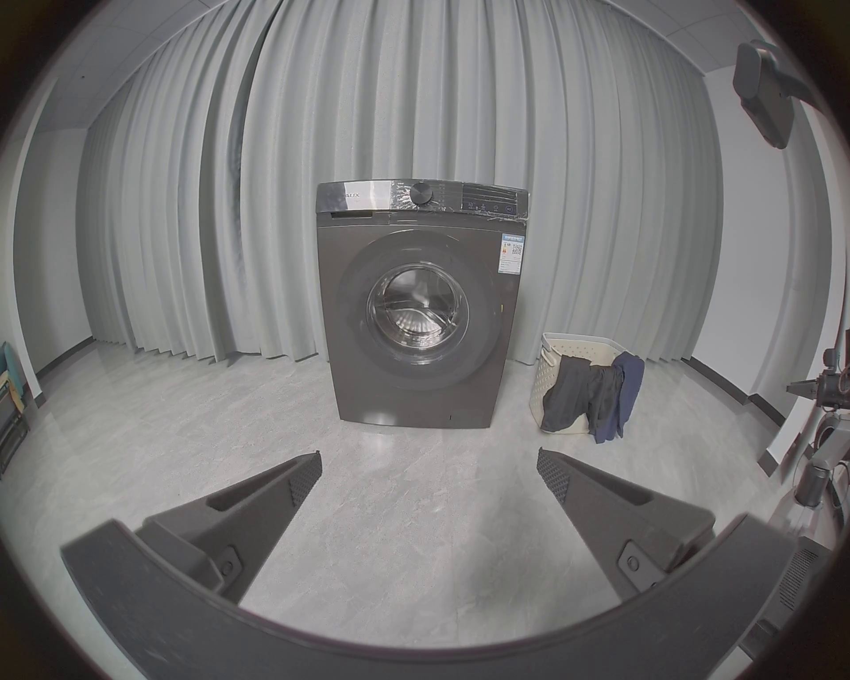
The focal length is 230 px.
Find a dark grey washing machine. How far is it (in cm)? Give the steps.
Pixel: (416, 303)
Edge pixels: (322, 299), (514, 307)
Apparent span = √((514 - 322)² + (307 - 299)²) = 192 px
Actual span ≈ 57.5 cm
Depth = focal length × actual span / apparent span = 230 × 57.5 / 192 = 68.9 cm
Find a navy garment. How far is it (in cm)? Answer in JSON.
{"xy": [623, 391], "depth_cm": 66.1}
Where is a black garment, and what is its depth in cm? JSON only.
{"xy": [581, 393], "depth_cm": 67.5}
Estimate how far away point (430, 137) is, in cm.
86.2
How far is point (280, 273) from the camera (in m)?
1.061
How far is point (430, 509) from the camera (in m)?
0.563
